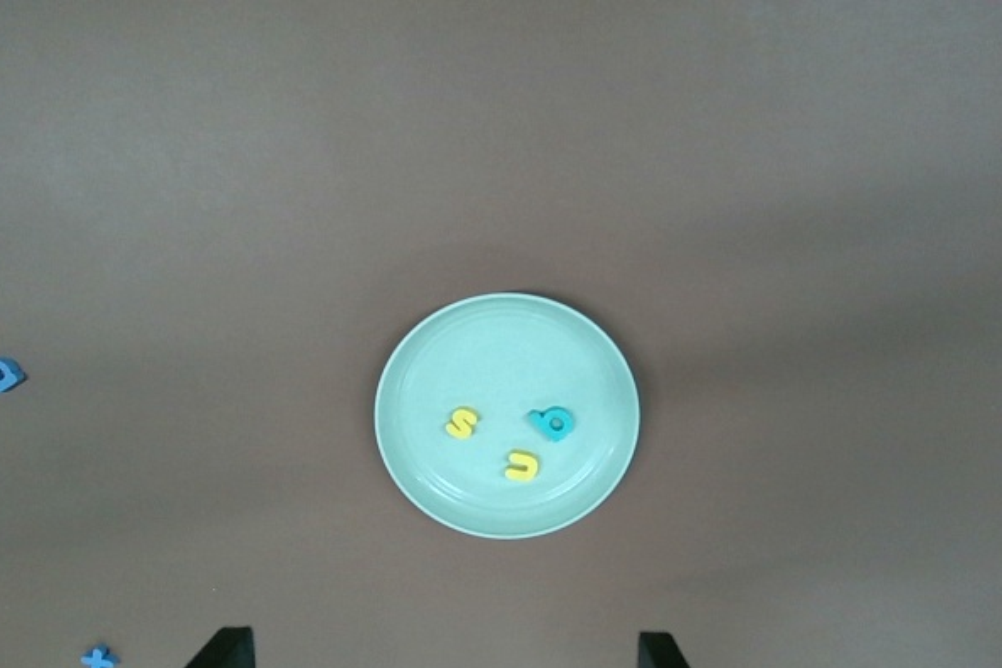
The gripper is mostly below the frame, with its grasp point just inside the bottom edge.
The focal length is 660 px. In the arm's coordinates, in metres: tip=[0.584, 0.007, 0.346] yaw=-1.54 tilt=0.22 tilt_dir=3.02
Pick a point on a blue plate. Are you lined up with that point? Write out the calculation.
Blue plate: pixel (509, 359)
Where the gripper would land: (490, 336)
Error right in the image ≈ 0.013 m
Error up in the image ≈ -0.017 m
Image right, in the arm's axes = (cos(yaw), sin(yaw)) = (cos(-1.54), sin(-1.54)) = (0.031, -1.000)
Image up, in the arm's axes = (-sin(yaw), cos(yaw)) = (1.000, 0.031)
Move = error right * image right + error up * image up = 0.013 * (0.031, -1.000) + (-0.017) * (1.000, 0.031) = (-0.017, -0.014) m
Goal = tip + move = (0.584, 0.007) + (-0.017, -0.014) = (0.567, -0.007) m
Distance to move = sqrt((-0.017)^2 + (-0.014)^2) = 0.022 m
Lined up (within 0.02 m)? 0.022 >= 0.02, so no
